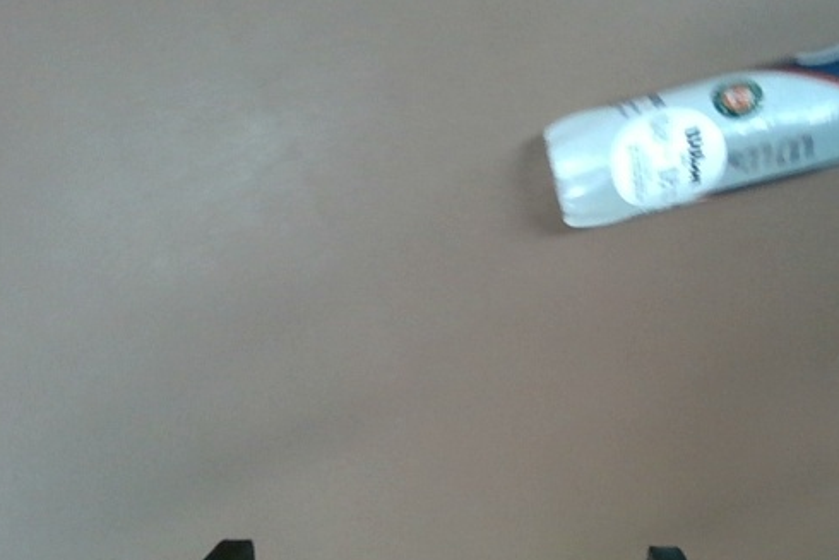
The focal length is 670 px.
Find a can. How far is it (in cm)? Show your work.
Location: (827, 107)
Endpoints: (715, 77), (743, 187)
Apparent size = sqrt((743 - 715)**2 + (187 - 77)**2) = 114 px
Actual size ~ 7.0 cm
Distance = focal length * actual size / apparent size = 670 * 7.0 / 114 = 41.1 cm
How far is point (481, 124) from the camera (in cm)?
47.6
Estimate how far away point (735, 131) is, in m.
0.399
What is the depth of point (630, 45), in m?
0.453
